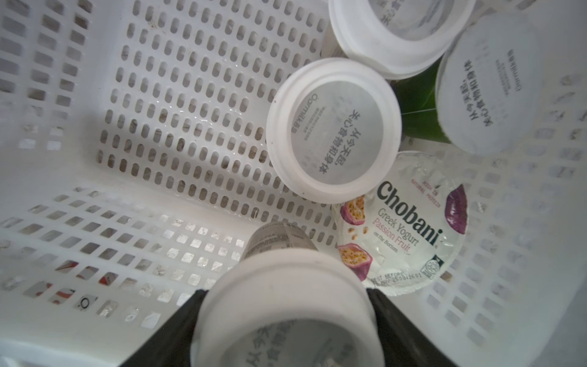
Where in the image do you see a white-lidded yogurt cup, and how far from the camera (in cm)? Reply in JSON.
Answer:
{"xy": [286, 279], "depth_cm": 6.6}

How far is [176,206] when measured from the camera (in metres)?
0.17

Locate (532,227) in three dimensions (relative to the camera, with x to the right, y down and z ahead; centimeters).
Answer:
(14.3, 2.5, 12.1)

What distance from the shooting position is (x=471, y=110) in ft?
0.39

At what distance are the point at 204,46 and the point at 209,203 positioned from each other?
118 mm

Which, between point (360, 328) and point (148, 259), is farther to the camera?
point (148, 259)

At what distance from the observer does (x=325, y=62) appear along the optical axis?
0.10m

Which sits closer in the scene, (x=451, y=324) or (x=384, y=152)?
(x=384, y=152)

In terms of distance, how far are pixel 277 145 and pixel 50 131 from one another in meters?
0.17

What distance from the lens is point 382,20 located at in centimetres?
10.4

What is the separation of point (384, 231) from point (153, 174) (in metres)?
0.18

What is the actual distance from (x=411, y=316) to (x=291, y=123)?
168 millimetres

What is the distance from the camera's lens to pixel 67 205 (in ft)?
0.46

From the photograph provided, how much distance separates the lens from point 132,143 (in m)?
0.17

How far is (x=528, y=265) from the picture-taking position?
0.388ft

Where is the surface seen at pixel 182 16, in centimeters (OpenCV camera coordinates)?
(-8.1, -11.9, 15.7)

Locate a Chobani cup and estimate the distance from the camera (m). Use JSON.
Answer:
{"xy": [410, 223], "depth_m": 0.141}

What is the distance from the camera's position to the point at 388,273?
5.72 inches

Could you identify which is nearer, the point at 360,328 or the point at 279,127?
the point at 360,328
